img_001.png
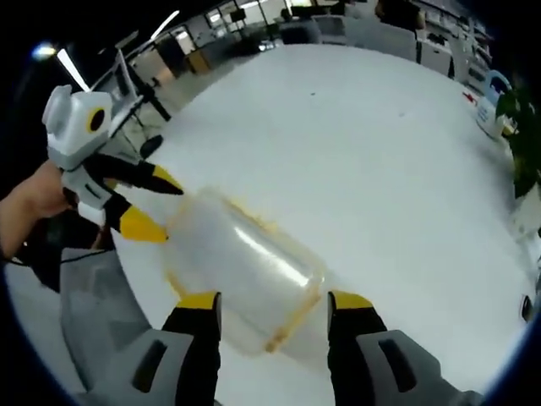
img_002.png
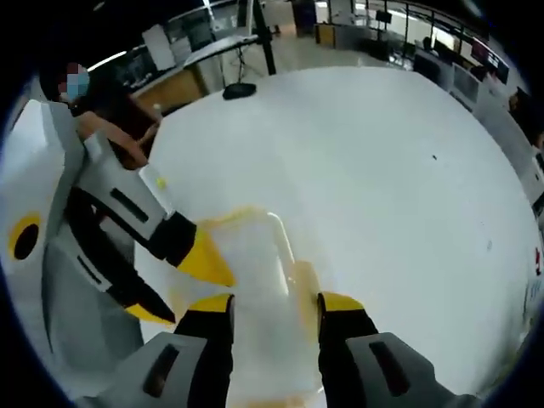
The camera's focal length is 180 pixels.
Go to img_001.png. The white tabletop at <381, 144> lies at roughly 249mm from the camera.
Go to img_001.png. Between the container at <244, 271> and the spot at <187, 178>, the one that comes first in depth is the container at <244, 271>.
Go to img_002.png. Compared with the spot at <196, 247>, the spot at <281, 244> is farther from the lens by 116mm.
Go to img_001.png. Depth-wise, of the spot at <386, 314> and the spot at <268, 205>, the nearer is the spot at <386, 314>.
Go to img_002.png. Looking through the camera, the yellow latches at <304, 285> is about 188mm away.
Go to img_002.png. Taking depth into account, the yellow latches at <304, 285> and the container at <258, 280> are 52mm apart.
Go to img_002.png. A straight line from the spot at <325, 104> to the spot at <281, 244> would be 328mm long.
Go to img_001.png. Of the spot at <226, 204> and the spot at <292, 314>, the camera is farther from the spot at <226, 204>.
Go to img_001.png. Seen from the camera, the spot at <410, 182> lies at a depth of 206mm.
